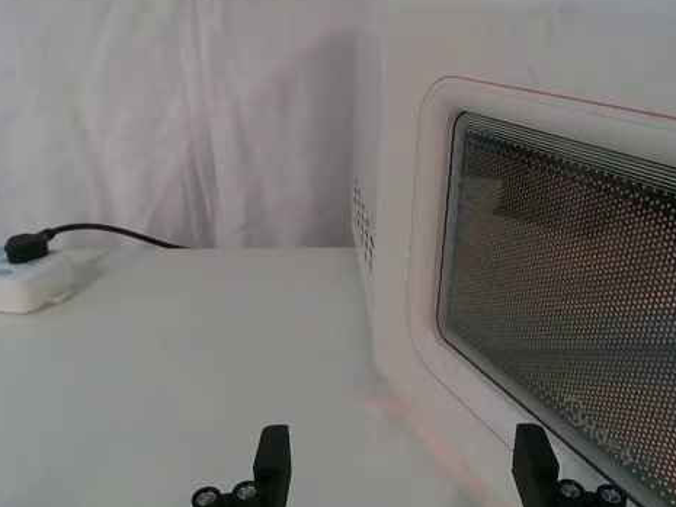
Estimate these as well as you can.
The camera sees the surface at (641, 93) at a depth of 18.2 centimetres.
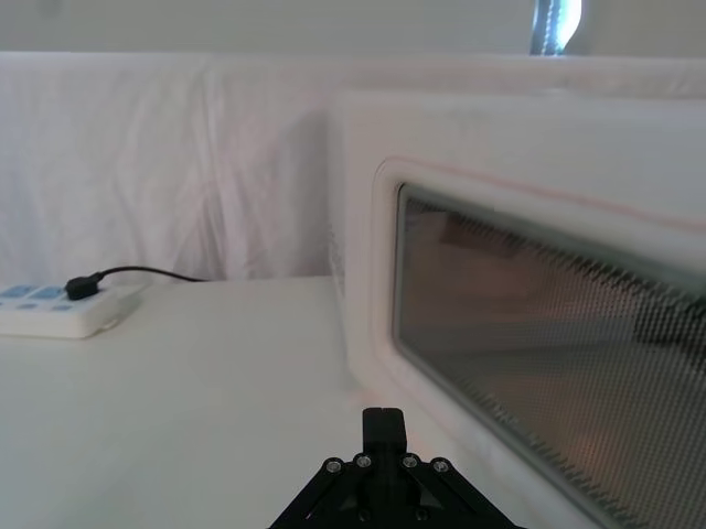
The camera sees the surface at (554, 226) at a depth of 19.1 centimetres.
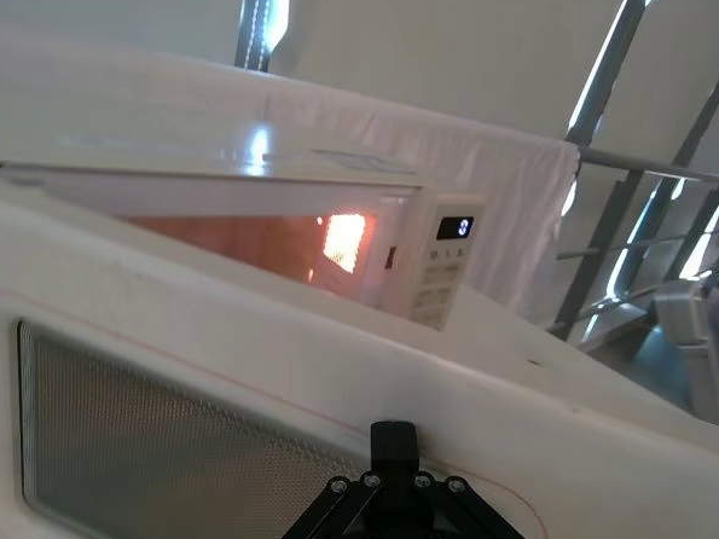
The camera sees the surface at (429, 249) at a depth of 45.5 centimetres.
